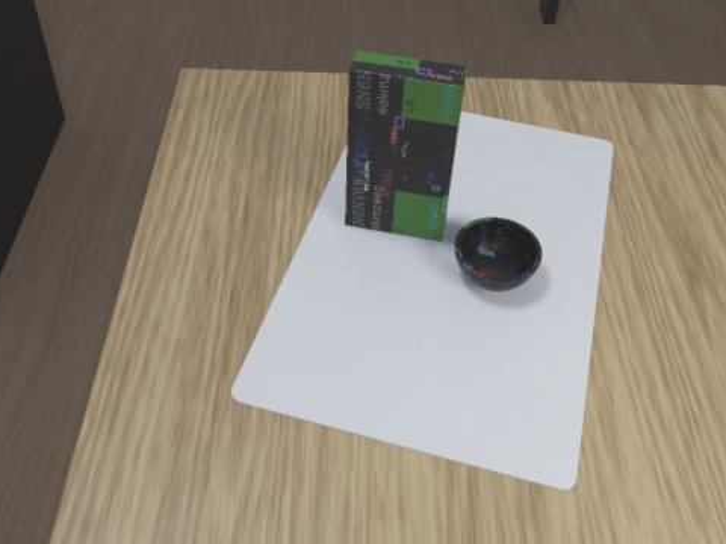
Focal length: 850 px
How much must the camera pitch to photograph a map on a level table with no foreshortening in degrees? approximately 42 degrees
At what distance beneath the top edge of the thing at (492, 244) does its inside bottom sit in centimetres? approximately 3 cm
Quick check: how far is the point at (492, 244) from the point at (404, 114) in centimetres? approximately 17 cm
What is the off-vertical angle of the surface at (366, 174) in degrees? approximately 0 degrees
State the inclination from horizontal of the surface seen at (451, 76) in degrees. approximately 1 degree
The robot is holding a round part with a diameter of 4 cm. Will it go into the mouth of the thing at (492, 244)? yes
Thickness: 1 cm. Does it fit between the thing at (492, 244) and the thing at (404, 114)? yes
